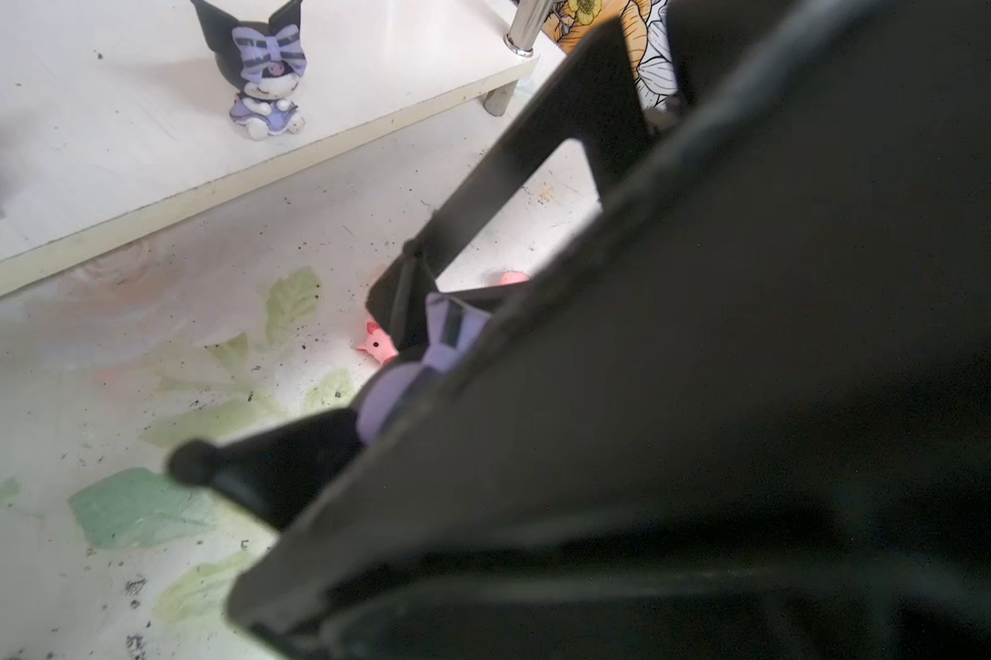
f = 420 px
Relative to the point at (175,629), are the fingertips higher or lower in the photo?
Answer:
The fingertips are higher in the photo.
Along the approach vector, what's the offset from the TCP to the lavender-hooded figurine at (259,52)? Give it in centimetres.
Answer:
15.7 cm more.
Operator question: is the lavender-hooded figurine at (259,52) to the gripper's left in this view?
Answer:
yep
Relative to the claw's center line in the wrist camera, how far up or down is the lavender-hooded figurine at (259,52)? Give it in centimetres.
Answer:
Offset is 9.8 cm up.
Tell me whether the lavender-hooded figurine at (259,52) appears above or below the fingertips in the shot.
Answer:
The lavender-hooded figurine at (259,52) appears above the fingertips in the shot.
